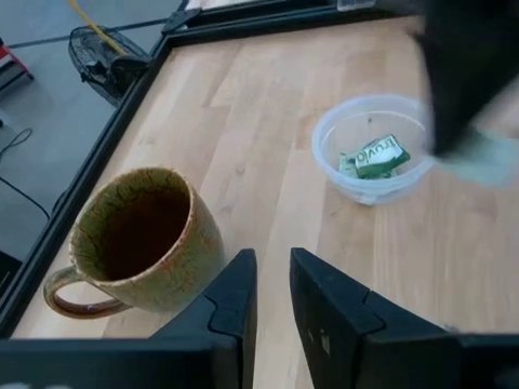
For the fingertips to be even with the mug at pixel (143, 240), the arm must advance 18 cm.
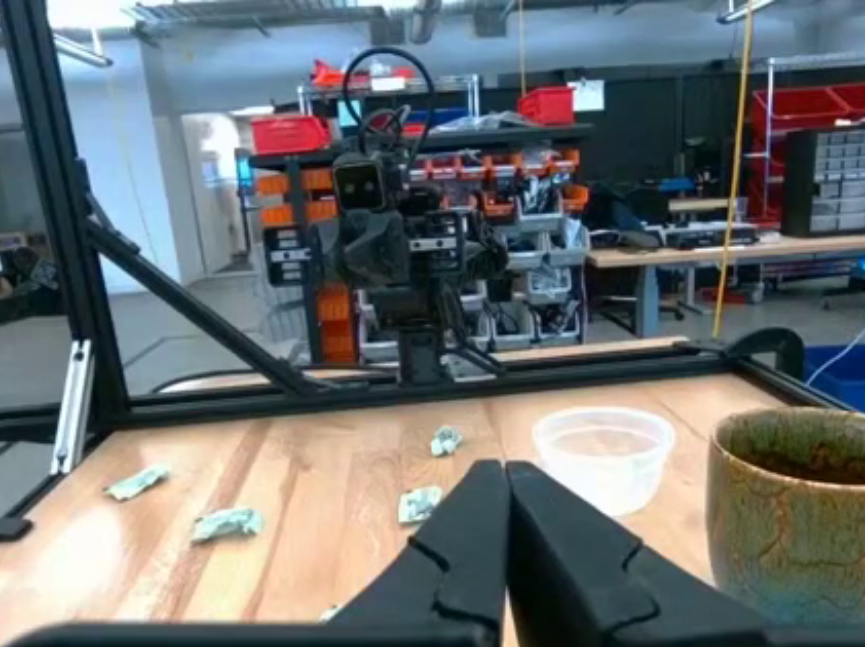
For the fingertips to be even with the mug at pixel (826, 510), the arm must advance 15 cm.
